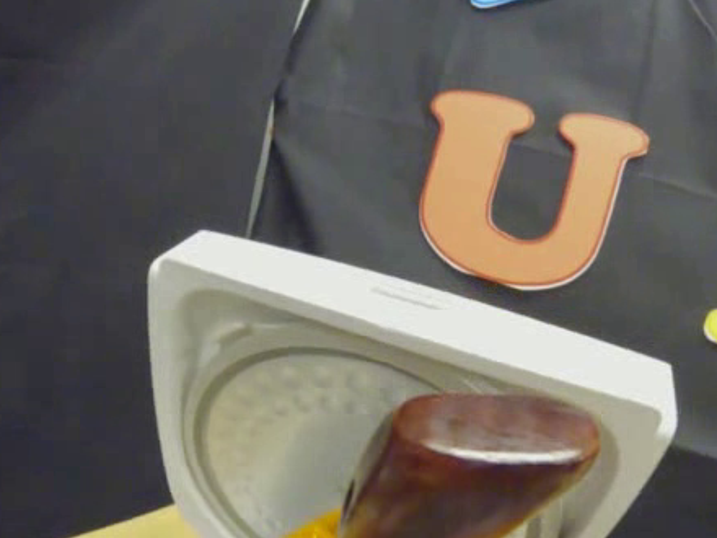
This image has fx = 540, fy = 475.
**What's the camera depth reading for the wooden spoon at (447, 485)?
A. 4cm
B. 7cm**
B

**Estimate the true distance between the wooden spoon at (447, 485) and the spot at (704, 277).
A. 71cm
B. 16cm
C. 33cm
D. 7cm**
A

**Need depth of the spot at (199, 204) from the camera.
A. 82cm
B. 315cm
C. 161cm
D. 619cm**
A

